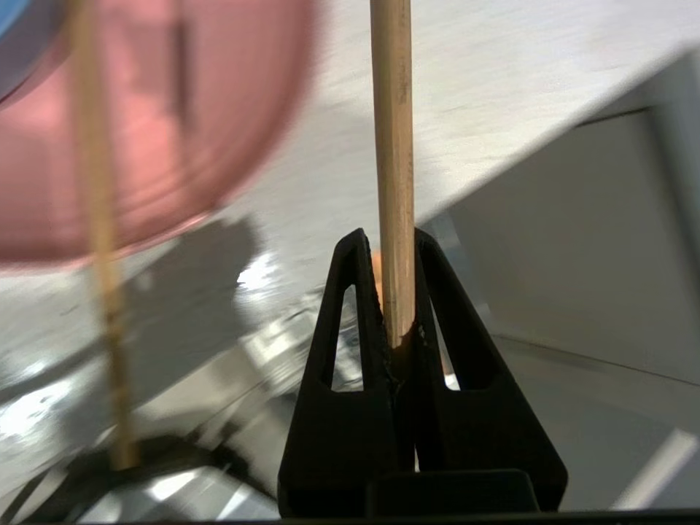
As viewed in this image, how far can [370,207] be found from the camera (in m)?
0.23

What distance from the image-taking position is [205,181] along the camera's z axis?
0.652 ft

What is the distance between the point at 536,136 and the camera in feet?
0.93

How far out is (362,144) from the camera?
0.23m
